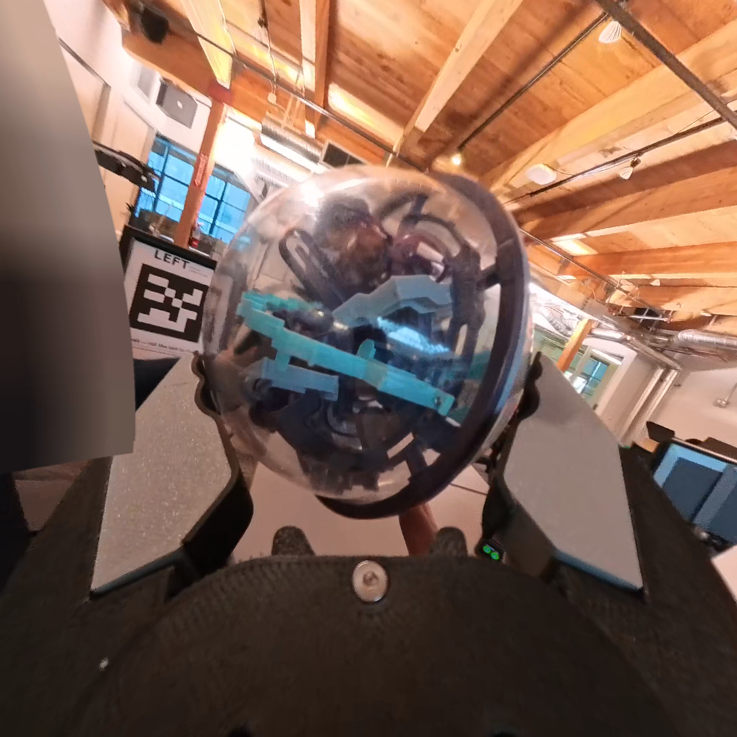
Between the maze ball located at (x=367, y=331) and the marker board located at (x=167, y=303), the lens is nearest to the maze ball.
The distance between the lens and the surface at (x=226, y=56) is 3.97 meters.
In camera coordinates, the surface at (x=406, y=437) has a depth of 0.10 meters.
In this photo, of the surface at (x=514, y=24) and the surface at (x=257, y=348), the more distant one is the surface at (x=514, y=24).
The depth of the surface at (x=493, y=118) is 3.16 meters.
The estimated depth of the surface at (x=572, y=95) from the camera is 2.67 meters.
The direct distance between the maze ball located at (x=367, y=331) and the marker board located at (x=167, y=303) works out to 0.83 meters.
